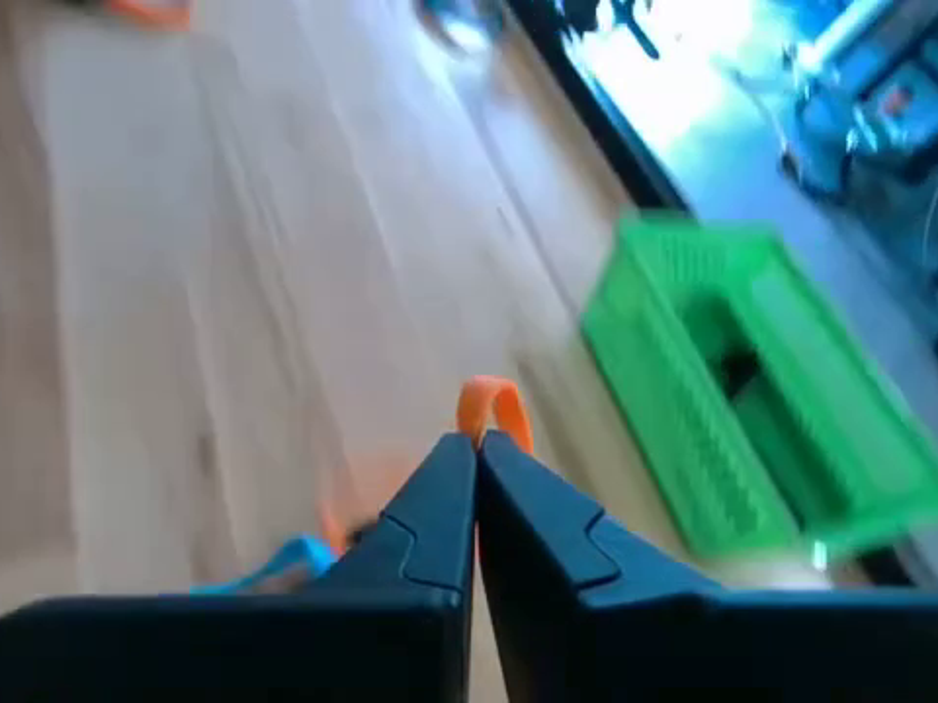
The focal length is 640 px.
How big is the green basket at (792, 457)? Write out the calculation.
True span ≈ 15.2 cm
Opposite edges: (676, 221), (843, 553)
Apparent span = √((843 - 676)² + (553 - 221)²) = 372 px
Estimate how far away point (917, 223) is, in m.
2.723
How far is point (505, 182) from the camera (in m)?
0.360
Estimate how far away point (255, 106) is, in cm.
31.6
